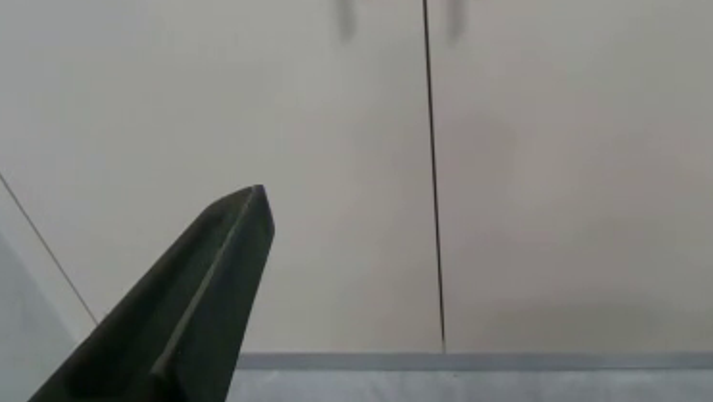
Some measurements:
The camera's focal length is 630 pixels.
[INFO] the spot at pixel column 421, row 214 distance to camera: 57.9 cm
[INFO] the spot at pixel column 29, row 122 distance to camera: 56.9 cm
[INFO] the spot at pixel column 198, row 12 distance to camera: 48.0 cm
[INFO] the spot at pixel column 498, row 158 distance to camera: 52.9 cm
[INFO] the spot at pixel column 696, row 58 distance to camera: 44.7 cm
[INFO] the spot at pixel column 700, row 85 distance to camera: 46.1 cm
